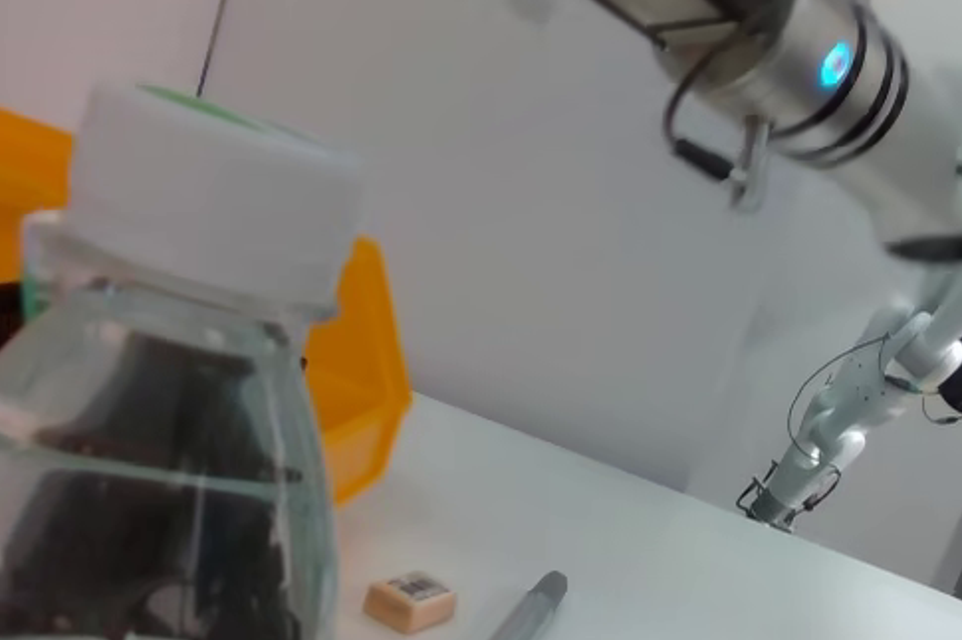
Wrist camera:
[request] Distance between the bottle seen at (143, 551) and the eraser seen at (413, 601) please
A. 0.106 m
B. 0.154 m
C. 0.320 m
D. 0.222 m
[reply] C
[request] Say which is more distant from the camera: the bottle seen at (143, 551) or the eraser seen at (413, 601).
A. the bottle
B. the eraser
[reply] B
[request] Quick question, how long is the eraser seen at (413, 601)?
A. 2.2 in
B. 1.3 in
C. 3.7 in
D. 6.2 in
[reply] B
